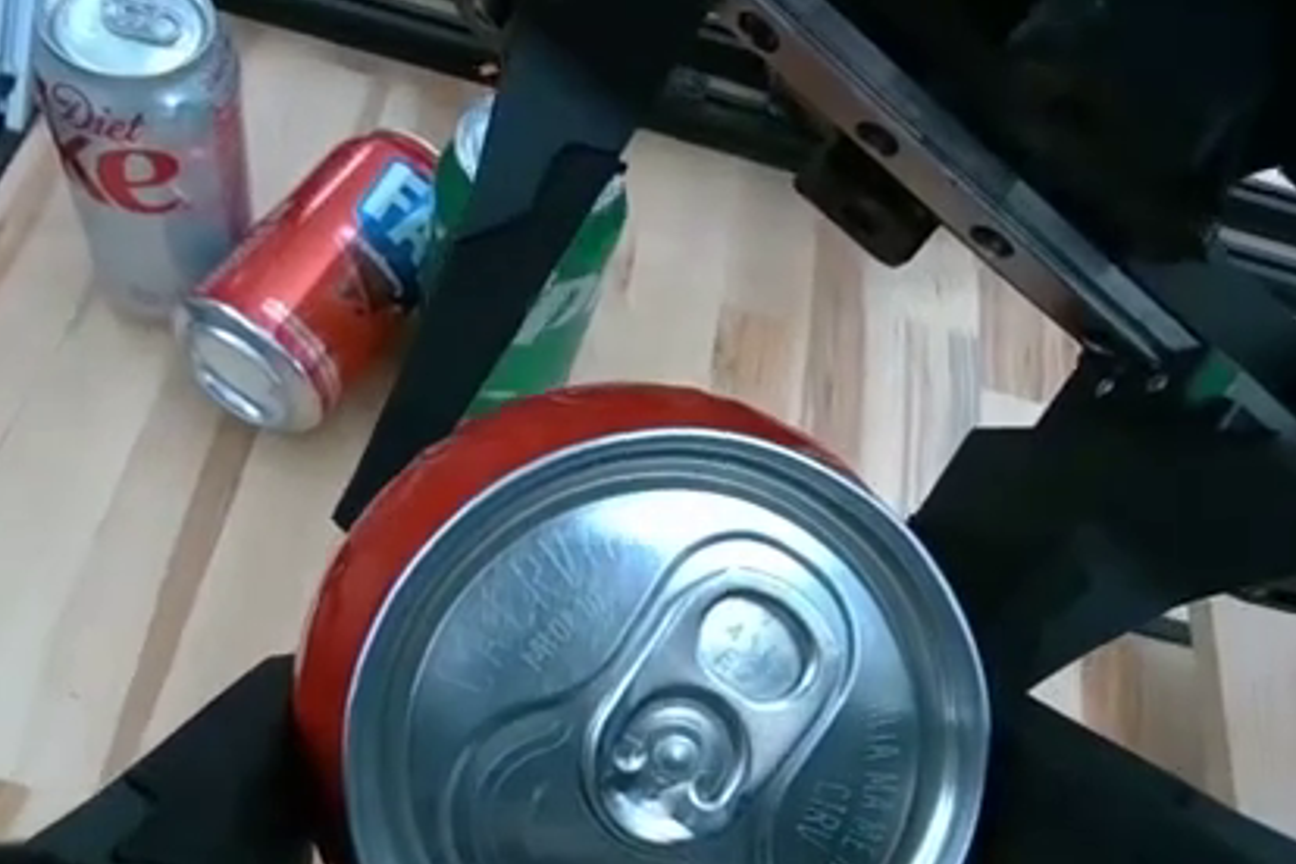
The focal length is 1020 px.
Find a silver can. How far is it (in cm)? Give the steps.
Position in the image: (145, 133)
Endpoints: (57, 149), (241, 134)
Apparent size = sqrt((241 - 57)**2 + (149 - 134)**2) = 185 px
Physical size ~ 5.9 cm
Depth = focal length * physical size / apparent size = 1020 * 5.9 / 185 = 32.5 cm
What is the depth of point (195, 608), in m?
0.36
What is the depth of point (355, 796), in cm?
8.2
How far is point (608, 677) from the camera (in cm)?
8.7
